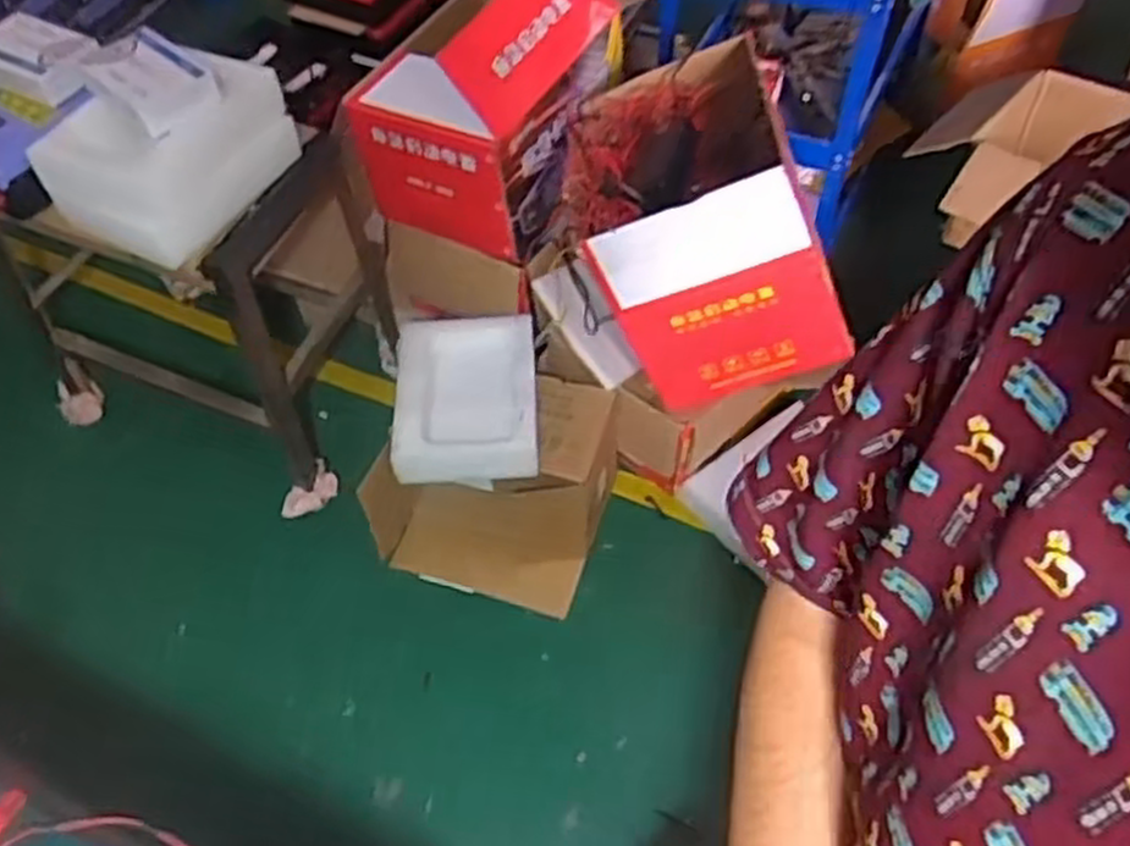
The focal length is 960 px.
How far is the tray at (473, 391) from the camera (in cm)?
155.6
